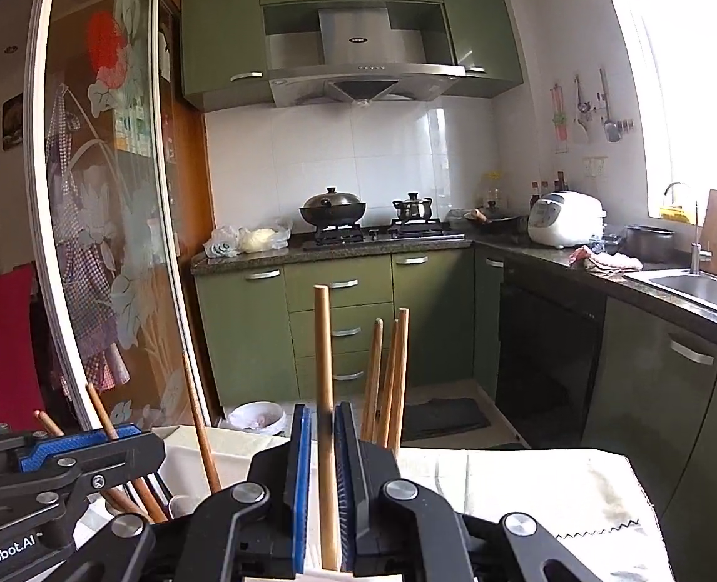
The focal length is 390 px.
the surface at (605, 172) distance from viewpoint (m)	1.4
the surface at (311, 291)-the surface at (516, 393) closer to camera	surface at (516, 393)
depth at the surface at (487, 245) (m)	1.6
